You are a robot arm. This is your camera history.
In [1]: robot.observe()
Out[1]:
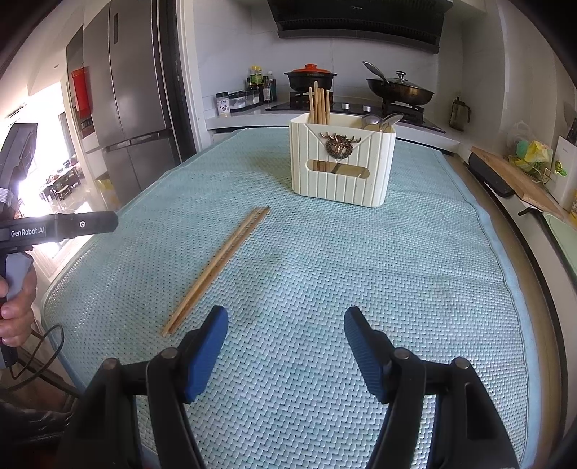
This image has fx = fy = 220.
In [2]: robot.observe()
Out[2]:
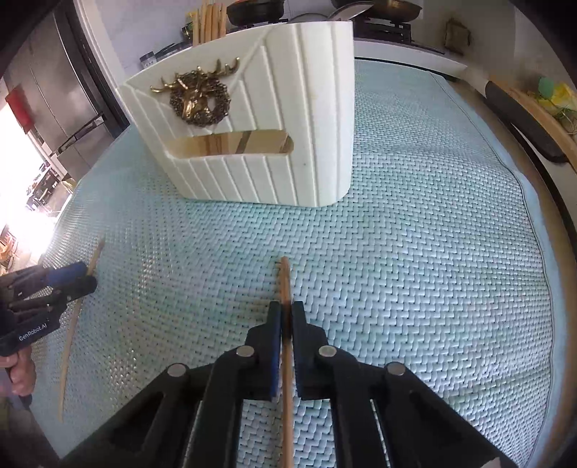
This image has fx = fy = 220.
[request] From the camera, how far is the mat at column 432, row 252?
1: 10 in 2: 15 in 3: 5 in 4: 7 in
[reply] 3
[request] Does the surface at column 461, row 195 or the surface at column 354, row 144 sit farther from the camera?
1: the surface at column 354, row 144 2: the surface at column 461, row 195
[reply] 1
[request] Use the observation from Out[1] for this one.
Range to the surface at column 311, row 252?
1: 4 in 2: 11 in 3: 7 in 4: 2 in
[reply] 2
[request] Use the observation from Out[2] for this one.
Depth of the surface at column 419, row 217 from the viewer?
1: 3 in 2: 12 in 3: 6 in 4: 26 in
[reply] 3
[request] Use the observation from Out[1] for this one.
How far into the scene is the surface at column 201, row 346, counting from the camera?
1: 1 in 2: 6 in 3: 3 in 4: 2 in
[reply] 3
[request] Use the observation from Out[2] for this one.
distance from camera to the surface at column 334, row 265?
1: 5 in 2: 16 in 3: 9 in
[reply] 1
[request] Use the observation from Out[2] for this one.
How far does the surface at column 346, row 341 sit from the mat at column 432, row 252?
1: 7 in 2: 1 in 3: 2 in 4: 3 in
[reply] 4
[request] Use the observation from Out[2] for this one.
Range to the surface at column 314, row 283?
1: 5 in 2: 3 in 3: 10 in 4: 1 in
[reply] 1
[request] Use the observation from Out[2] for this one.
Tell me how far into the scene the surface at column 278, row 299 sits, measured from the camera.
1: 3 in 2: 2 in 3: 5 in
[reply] 3
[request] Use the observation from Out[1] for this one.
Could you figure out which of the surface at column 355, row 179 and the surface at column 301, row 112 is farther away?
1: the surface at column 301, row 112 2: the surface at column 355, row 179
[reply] 1
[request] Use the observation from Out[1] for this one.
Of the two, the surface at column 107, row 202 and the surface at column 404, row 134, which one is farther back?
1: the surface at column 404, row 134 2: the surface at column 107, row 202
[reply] 2
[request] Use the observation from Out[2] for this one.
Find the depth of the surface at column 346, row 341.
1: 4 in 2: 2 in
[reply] 1
